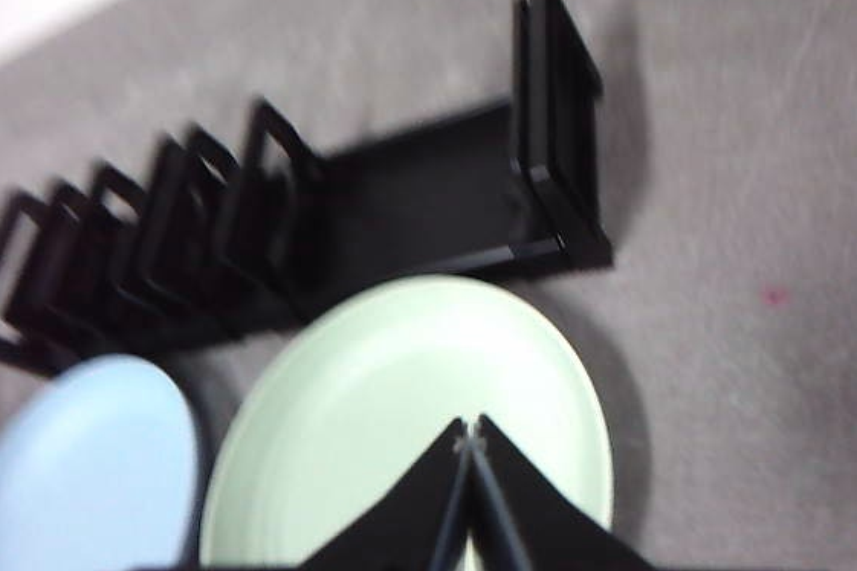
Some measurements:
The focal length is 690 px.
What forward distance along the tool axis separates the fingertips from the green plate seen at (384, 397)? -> 19.4 centimetres
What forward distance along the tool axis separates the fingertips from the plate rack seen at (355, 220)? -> 28.6 centimetres
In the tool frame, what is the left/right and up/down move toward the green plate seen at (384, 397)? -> left by 4.4 centimetres, down by 10.0 centimetres
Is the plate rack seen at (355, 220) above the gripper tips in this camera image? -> yes
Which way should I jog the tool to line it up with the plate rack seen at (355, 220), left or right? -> left
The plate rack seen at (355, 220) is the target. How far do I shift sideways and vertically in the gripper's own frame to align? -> left by 6.9 centimetres, down by 3.1 centimetres
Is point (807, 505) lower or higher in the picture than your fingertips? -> lower
